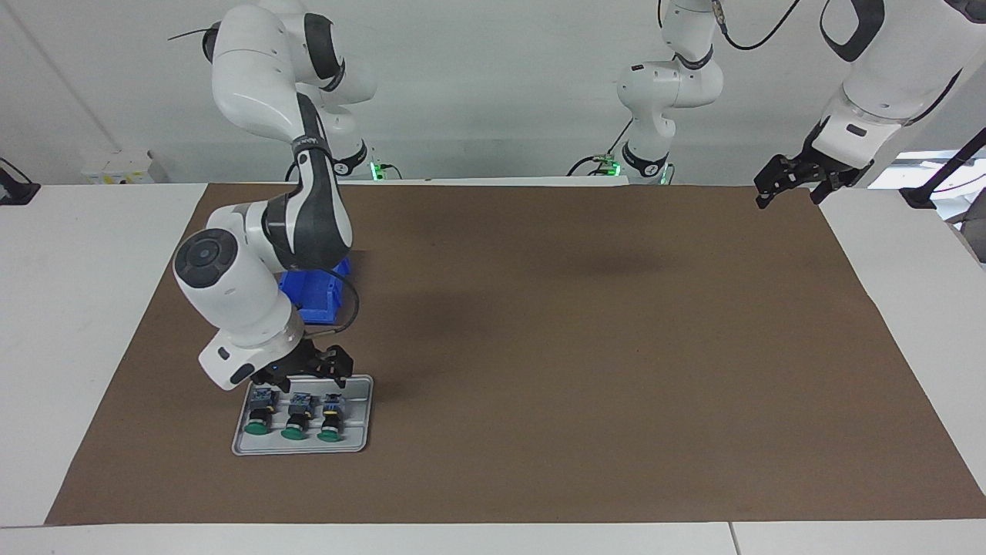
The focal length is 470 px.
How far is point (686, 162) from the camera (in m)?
2.02
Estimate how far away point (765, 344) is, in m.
0.98
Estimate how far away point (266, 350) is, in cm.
59.8
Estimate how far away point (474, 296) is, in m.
1.04
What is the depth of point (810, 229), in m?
1.18
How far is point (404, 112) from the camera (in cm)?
176.6
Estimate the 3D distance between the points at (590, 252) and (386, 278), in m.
0.48
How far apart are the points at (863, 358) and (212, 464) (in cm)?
127.1
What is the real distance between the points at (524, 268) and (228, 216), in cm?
65.2
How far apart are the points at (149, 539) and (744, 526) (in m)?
0.97
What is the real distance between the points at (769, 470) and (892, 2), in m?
0.72
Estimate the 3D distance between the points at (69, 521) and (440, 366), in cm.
64.8
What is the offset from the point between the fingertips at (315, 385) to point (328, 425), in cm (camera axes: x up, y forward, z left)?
-8.6, 6.4, 0.0
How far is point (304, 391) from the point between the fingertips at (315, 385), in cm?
11.9
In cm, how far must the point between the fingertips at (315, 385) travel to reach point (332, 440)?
12.6
